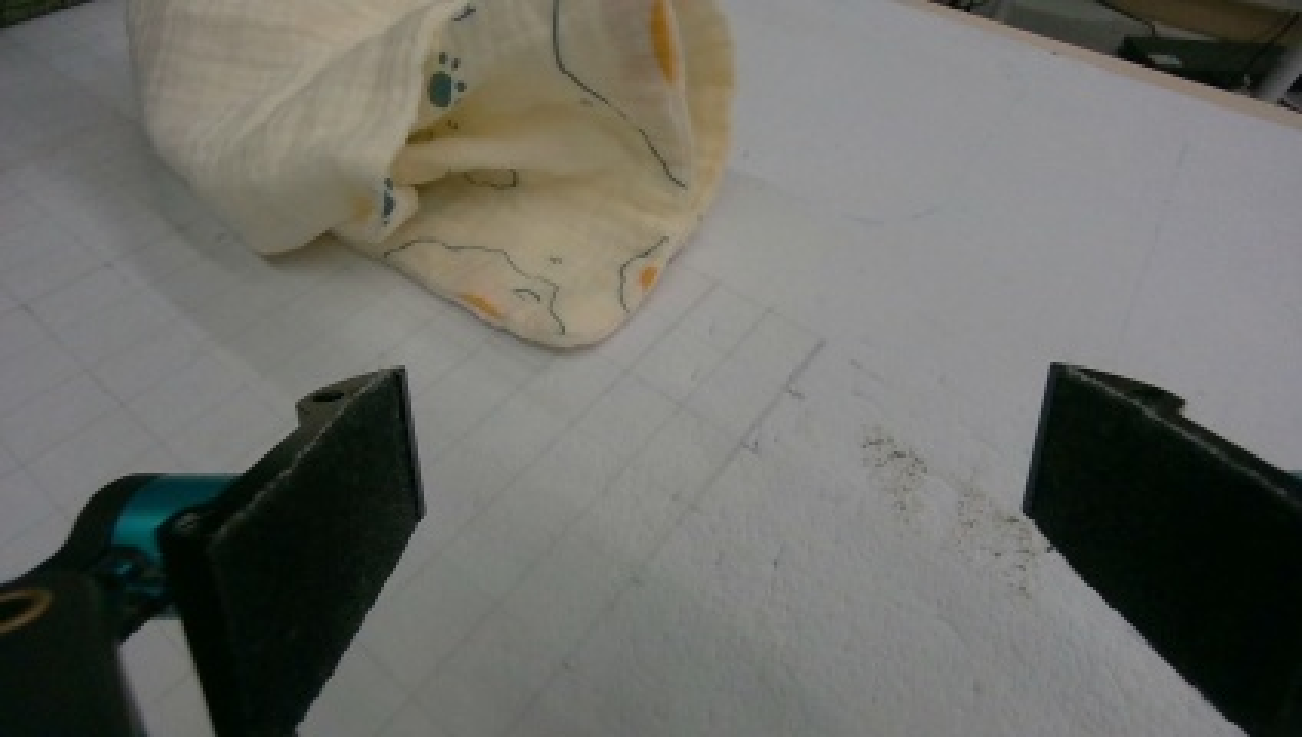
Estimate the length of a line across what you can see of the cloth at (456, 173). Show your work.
Actual size ≈ 17.5 cm
Endpoints: (182, 173), (720, 173)
Size in pixels = 720 - 182 = 538 px
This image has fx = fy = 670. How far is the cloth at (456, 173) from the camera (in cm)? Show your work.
Distance from the camera = focal length * actual size / size in pixels = 670 * 17.5 / 538 = 21.8 cm
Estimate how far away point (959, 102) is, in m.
0.31
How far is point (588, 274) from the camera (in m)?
0.22
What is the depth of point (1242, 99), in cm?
33.9
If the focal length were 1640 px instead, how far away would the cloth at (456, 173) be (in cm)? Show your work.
Distance from the camera = focal length * actual size / size in pixels = 1640 * 17.5 / 538 = 53.3 cm
